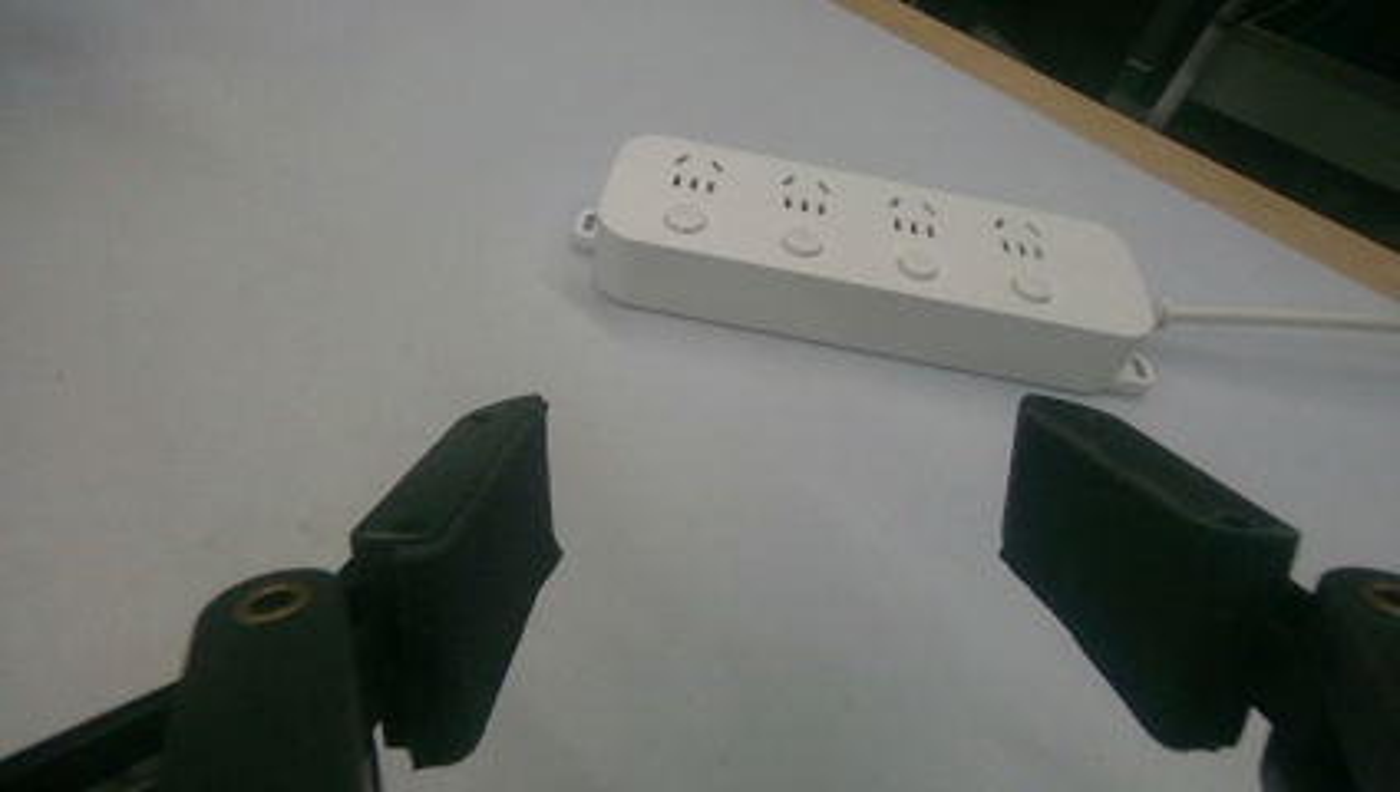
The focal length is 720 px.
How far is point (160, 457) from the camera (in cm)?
20.2
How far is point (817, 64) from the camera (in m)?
0.396
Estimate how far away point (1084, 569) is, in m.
0.085
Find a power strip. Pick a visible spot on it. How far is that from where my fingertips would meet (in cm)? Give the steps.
Where the fingertips would meet: pixel (755, 450), depth ≈ 11.2 cm
Power strip: pixel (761, 242), depth ≈ 24.6 cm
Ahead = object depth − fingertip depth = 24.6 − 11.2 = 13.4 cm
Right of the fingertips ≈ 1.3 cm
Down from the fingertips ≈ -6.2 cm
Total distance = √(ahead² + right² + down²) = √(13.4² + 1.3² + (-6.2)²) = 14.8 cm
